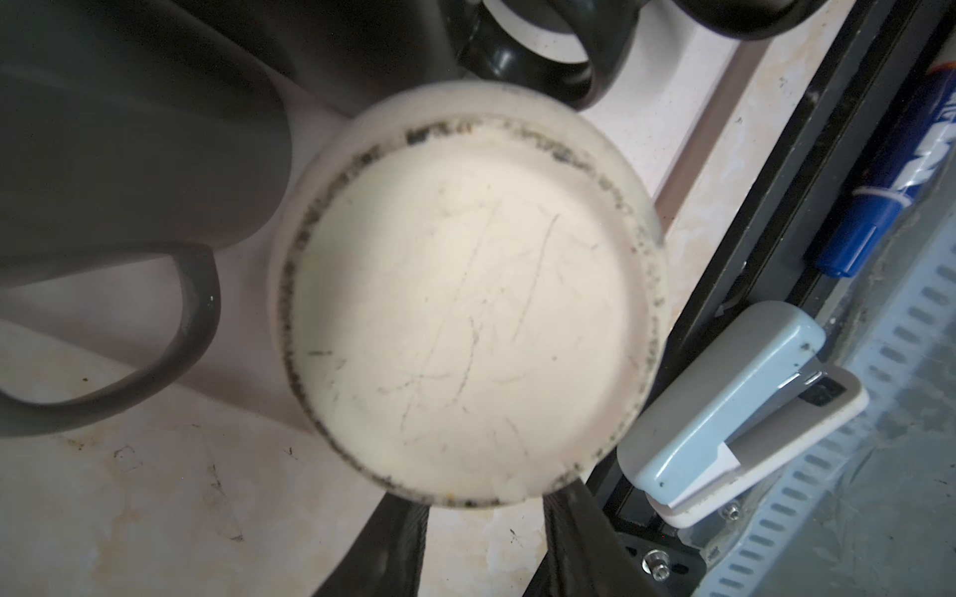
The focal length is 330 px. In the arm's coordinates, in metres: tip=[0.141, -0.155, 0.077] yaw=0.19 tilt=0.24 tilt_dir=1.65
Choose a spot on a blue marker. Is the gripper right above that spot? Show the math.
Blue marker: at (869, 217)
Spot straight below the gripper: (476, 360)
Error right in the image ≈ 0.174 m
Error up in the image ≈ 0.064 m
Image right, in the arm's axes = (cos(yaw), sin(yaw)) = (cos(0.19), sin(0.19)) = (0.982, 0.189)
Image up, in the arm's axes = (-sin(yaw), cos(yaw)) = (-0.189, 0.982)
Move = error right × image right + error up × image up = 0.174 × (0.982, 0.189) + 0.064 × (-0.189, 0.982) = (0.159, 0.096) m
Target = tip + move = (0.141, -0.155) + (0.159, 0.096) = (0.300, -0.059) m
Length of the move = √(0.159² + 0.096²) = 0.186 m
Lined up (within 0.02 m)? 0.186 ≥ 0.02, so no
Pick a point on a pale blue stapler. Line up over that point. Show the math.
Pale blue stapler: at (725, 403)
Spot straight below the gripper: (476, 360)
Error right in the image ≈ 0.108 m
Error up in the image ≈ -0.010 m
Image right, in the arm's axes = (cos(yaw), sin(yaw)) = (cos(0.19), sin(0.19)) = (0.982, 0.189)
Image up, in the arm's axes = (-sin(yaw), cos(yaw)) = (-0.189, 0.982)
Move = error right × image right + error up × image up = 0.108 × (0.982, 0.189) + (-0.010) × (-0.189, 0.982) = (0.108, 0.011) m
Target = tip + move = (0.141, -0.155) + (0.108, 0.011) = (0.249, -0.144) m
Length of the move = √(0.108² + 0.011²) = 0.109 m
Lined up already (within 0.02 m)? 0.109 ≥ 0.02, so no
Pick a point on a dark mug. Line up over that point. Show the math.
Dark mug: at (130, 154)
Spot straight below the gripper: (476, 360)
Error right in the image ≈ -0.075 m
Error up in the image ≈ 0.081 m
Image right, in the arm's axes = (cos(yaw), sin(yaw)) = (cos(0.19), sin(0.19)) = (0.982, 0.189)
Image up, in the arm's axes = (-sin(yaw), cos(yaw)) = (-0.189, 0.982)
Move = error right × image right + error up × image up = -0.075 × (0.982, 0.189) + 0.081 × (-0.189, 0.982) = (-0.089, 0.065) m
Target = tip + move = (0.141, -0.155) + (-0.089, 0.065) = (0.052, -0.090) m
Length of the move = √((-0.089)² + 0.065²) = 0.110 m
Lined up already (within 0.02 m)? 0.110 ≥ 0.02, so no
